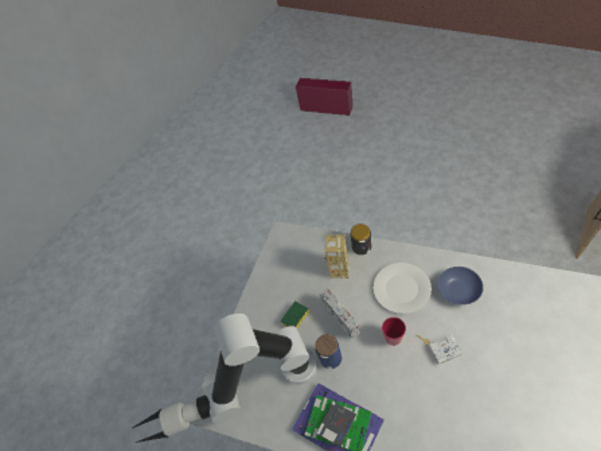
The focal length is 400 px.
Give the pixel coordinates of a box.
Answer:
(339, 313)

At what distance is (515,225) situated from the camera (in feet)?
7.762

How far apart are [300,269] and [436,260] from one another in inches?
20.95

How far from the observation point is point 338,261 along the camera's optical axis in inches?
56.36

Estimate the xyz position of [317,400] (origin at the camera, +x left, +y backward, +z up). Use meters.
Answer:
(-0.056, -1.234, -0.560)

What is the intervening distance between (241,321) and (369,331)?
546mm

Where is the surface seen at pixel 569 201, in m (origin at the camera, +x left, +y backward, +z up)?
(-1.687, -2.400, 0.150)

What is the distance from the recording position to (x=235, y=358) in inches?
39.34

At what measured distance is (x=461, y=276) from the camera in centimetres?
142.8

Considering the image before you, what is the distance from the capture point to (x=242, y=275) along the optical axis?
250.5cm

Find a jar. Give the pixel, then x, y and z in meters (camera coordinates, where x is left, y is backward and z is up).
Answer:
(328, 352), at (-0.089, -1.220, -0.398)

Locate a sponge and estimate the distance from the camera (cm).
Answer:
(295, 315), 143.7 cm

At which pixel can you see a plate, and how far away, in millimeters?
(402, 287), 1455 millimeters

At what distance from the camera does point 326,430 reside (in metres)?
1.157

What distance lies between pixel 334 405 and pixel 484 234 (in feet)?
5.360

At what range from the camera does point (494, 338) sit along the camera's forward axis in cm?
128.3

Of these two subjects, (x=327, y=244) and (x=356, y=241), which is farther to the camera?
(x=356, y=241)

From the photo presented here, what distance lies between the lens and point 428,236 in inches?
95.76

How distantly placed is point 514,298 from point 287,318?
819 millimetres
